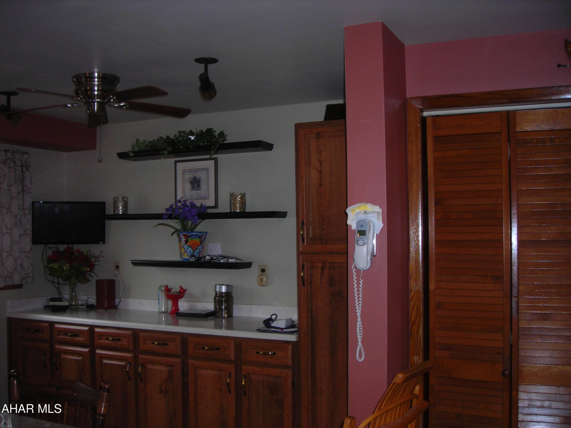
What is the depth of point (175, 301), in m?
4.782
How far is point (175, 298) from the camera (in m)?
4.782
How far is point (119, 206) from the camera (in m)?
5.044
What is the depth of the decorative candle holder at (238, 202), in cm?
459.9
